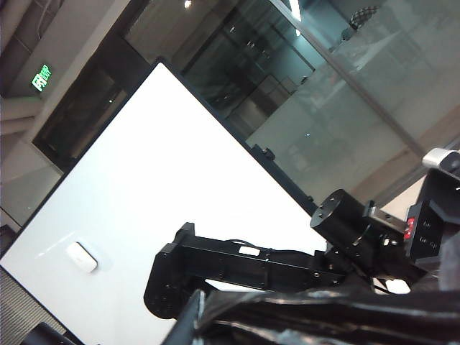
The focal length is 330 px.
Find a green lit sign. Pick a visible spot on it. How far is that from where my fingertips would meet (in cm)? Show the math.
Where the fingertips would meet: at (203, 298), depth ≈ 9.6 cm
Green lit sign: at (42, 78), depth ≈ 286.9 cm
Forward = object depth - fingertip depth = 286.9 - 9.6 = 277.3 cm
Right of the fingertips ≈ -166.3 cm
Down from the fingertips ≈ -84.7 cm
Distance = √(forward² + right² + down²) = √(277.3² + (-166.3)² + (-84.7)²) = 334.3 cm
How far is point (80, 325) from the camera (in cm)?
134.4
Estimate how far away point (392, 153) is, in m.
2.724
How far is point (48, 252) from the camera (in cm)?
131.7
